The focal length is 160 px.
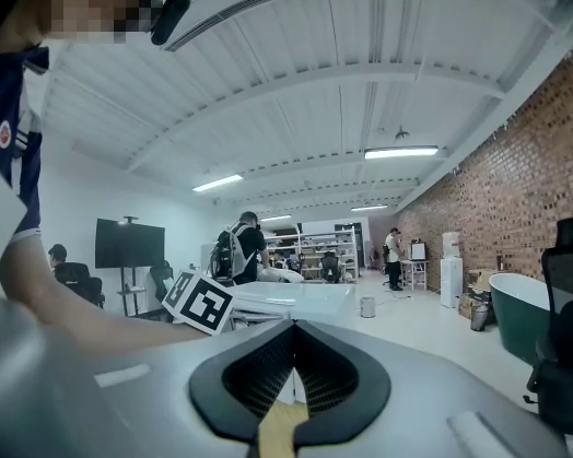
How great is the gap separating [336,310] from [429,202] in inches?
165.07

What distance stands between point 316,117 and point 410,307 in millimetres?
3386

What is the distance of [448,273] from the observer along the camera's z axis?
1925 mm

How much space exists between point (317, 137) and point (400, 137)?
122.7 centimetres

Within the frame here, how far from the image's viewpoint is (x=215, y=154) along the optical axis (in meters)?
2.755

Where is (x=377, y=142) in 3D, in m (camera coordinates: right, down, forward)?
(1.535, -1.510, 2.460)

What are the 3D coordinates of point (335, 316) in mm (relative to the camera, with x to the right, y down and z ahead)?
(89, 161, 272)

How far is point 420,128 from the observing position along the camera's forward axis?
1935mm

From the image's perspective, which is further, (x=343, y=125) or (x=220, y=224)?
(x=220, y=224)

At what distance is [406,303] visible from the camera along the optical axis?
2.475 metres

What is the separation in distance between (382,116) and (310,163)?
1.511 m

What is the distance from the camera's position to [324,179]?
3.883 metres

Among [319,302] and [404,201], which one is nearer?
[319,302]

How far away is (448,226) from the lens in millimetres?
2347

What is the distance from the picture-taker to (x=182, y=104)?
1613mm

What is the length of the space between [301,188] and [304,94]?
272.1cm

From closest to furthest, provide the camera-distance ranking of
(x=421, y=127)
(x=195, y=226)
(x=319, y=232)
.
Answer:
(x=421, y=127) → (x=195, y=226) → (x=319, y=232)

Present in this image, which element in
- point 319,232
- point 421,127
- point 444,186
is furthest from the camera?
point 319,232

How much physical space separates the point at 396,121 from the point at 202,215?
457.6 centimetres

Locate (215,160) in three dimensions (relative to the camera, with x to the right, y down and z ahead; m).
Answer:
(-1.321, -1.296, 2.914)

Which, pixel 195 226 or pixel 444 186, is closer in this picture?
pixel 444 186

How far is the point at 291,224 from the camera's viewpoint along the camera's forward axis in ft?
14.963

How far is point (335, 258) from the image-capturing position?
3953 mm
